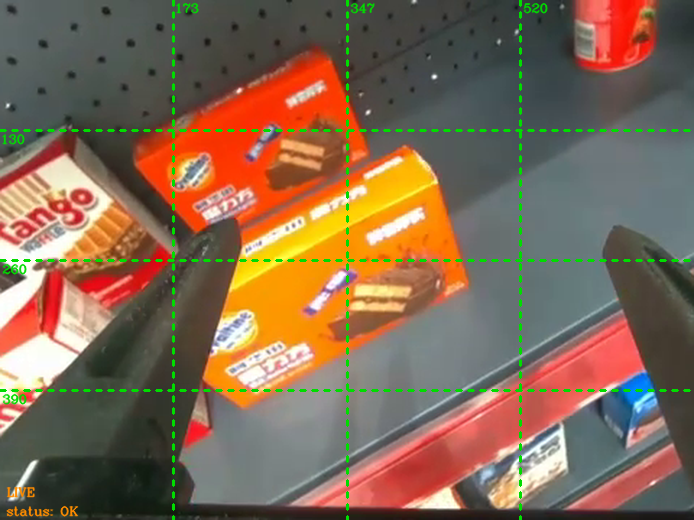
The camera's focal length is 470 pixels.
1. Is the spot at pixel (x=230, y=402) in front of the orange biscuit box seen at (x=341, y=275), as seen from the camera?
no
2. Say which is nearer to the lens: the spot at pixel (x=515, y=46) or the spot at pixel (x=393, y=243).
the spot at pixel (x=393, y=243)
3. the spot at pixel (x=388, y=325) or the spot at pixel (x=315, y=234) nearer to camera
the spot at pixel (x=315, y=234)
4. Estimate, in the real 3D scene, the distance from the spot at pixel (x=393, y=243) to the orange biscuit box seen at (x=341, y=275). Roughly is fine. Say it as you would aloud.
thirty-four millimetres
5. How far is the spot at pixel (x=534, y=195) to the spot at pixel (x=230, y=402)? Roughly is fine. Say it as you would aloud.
two hundred sixty-seven millimetres
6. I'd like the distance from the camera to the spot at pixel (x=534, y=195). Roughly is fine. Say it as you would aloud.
three hundred forty-nine millimetres
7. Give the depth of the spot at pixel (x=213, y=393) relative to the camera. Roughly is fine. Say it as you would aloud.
three hundred forty-two millimetres
